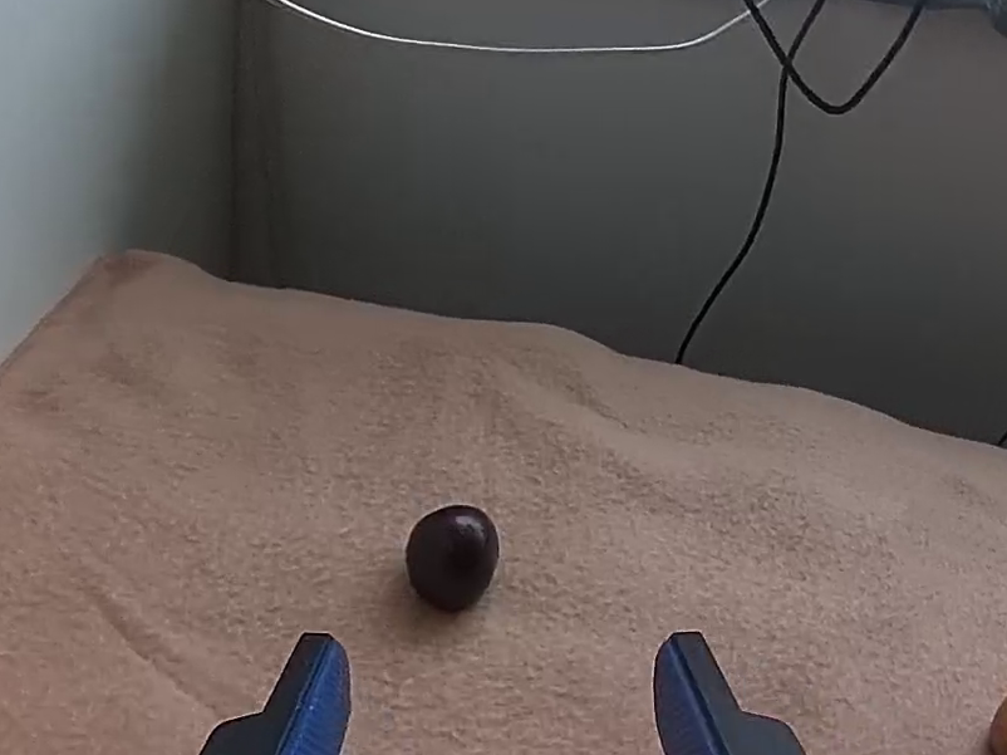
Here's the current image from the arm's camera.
- As a diptych made by cutting this image in two, which panel omits the part of the peach towel near (142, 498), left or right?
- Right.
- Moving sideways, through which edge could the peach towel near (142, 498) leave the frame only after the longer trip: left or right?
- Right.
